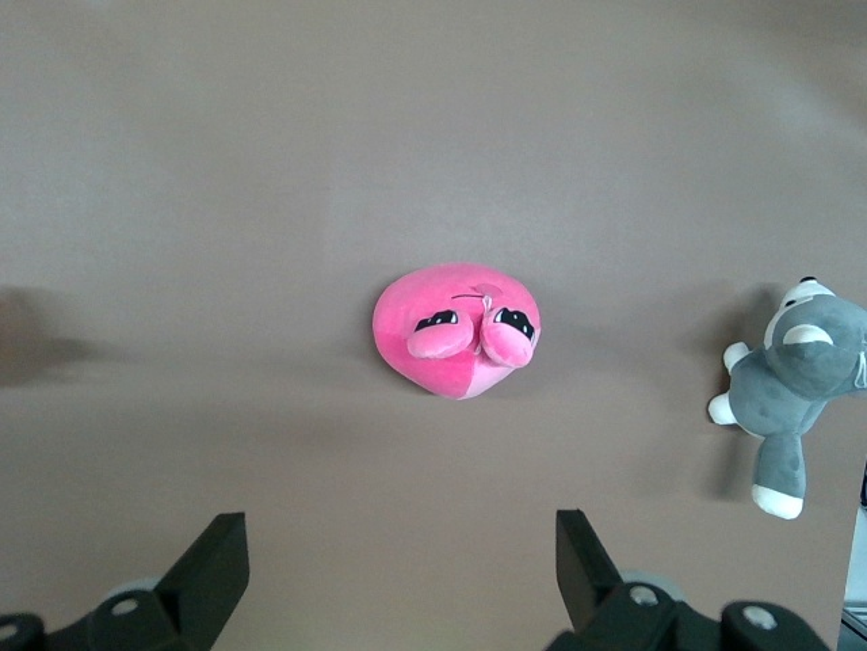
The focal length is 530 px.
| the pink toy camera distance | 473 millimeters |
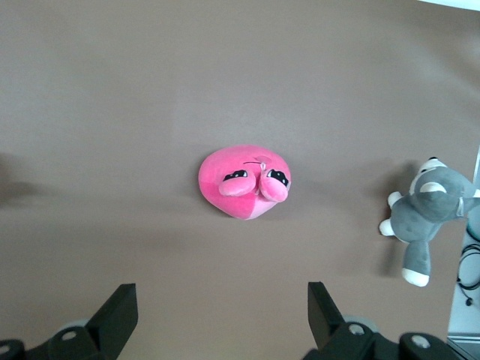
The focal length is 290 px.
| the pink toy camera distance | 473 millimeters |
